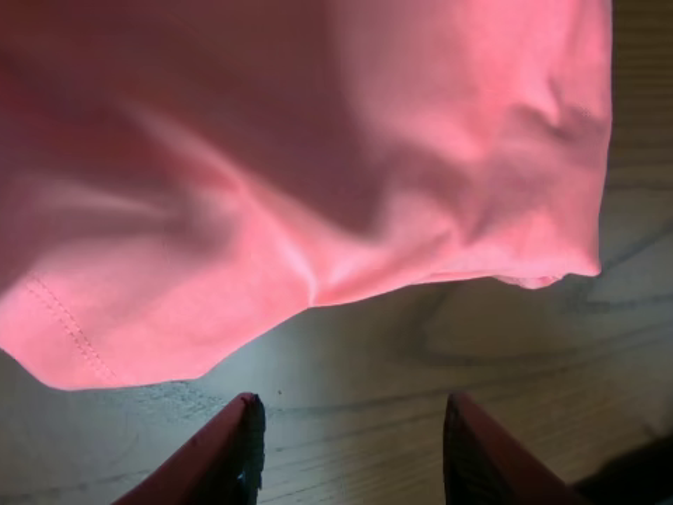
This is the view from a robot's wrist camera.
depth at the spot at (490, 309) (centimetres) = 20.5
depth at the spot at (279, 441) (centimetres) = 19.0
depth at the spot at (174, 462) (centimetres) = 6.5
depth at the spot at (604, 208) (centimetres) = 20.7
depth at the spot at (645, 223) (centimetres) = 22.3
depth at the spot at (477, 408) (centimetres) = 8.3
